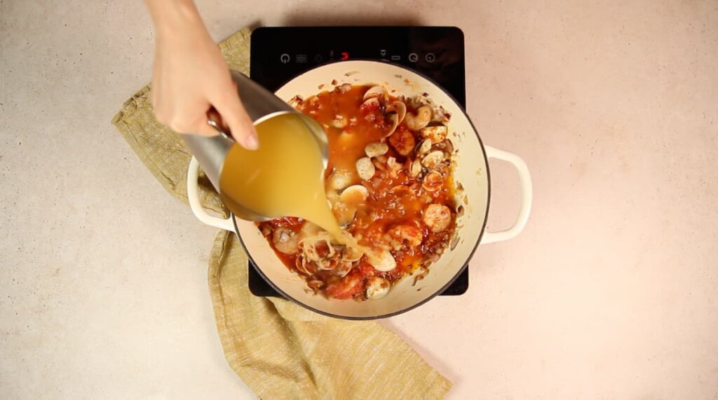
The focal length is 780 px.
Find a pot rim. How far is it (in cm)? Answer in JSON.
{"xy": [465, 260], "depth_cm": 91.8}
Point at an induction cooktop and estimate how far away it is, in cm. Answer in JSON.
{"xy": [358, 43], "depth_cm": 98.6}
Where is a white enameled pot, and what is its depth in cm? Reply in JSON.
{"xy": [463, 176], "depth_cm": 97.8}
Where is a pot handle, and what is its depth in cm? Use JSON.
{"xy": [524, 195], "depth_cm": 90.5}
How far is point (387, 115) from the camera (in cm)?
98.8
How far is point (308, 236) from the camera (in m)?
0.967
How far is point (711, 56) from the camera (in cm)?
107.3
